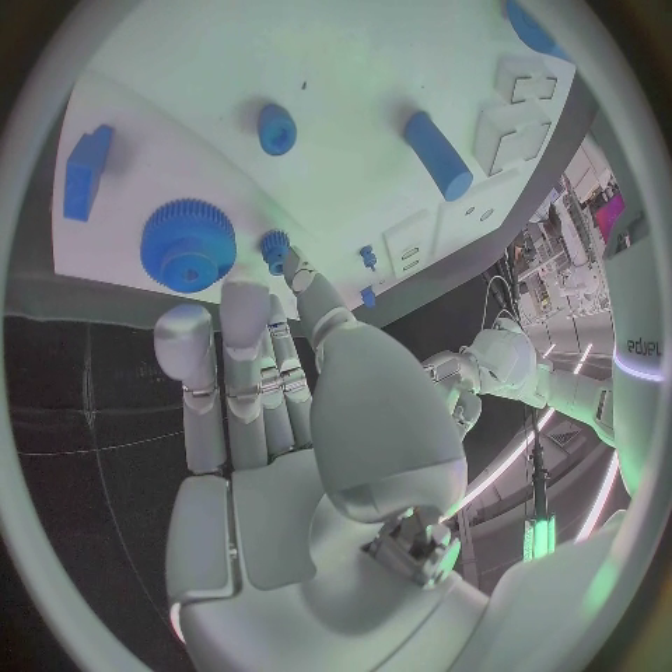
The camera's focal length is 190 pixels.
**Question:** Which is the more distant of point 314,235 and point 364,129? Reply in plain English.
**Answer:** Seen from the camera, of point 314,235 and point 364,129 the further one is point 314,235.

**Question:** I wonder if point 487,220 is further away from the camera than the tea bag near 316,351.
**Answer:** I don't see a tea bag.

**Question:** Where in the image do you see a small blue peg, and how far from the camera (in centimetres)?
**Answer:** 275,249, 11.6 cm

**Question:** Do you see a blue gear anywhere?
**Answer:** yes

